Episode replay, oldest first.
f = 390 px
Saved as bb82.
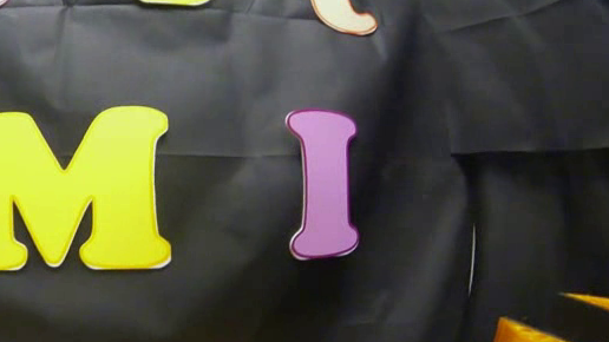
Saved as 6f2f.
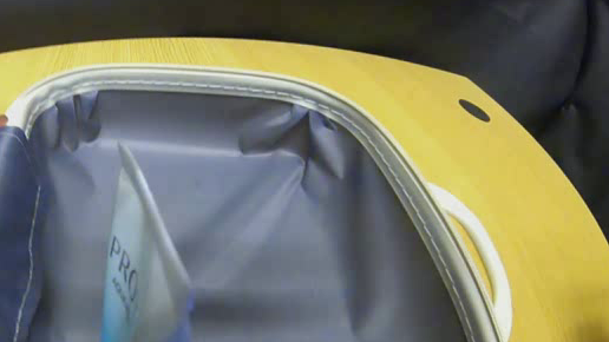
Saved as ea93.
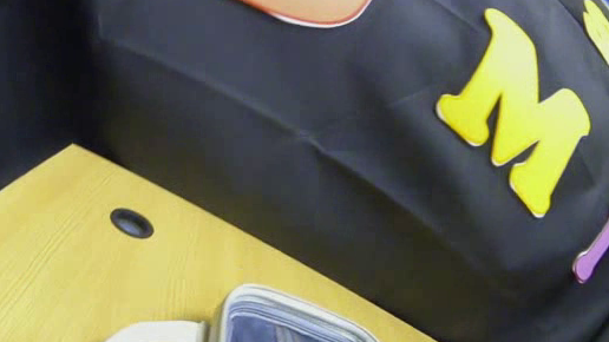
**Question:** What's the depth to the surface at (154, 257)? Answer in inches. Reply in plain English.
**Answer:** Depth: 13.9 inches.

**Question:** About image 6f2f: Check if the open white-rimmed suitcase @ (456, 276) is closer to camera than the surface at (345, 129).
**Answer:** yes

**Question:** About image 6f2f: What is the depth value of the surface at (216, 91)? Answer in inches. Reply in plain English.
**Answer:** It's 9.2 inches away.

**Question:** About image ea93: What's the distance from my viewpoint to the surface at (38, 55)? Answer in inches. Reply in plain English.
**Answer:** I'd estimate 16.5 inches.

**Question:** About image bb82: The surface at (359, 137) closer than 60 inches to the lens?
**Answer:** yes

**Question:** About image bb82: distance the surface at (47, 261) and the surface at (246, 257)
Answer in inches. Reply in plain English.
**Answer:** It's about 12.6 inches.

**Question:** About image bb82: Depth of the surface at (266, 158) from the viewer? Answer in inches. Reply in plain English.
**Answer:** It's 25.9 inches away.

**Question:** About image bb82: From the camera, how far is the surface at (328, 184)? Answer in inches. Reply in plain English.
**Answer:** Roughly 27.8 inches.

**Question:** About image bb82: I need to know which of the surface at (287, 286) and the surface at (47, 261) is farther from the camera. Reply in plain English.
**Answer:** The surface at (287, 286) sits farther back.

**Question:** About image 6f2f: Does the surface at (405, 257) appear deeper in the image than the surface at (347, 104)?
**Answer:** no

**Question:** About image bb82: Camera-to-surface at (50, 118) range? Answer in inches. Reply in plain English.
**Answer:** About 20.1 inches.

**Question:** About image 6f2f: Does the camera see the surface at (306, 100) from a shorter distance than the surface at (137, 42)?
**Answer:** yes

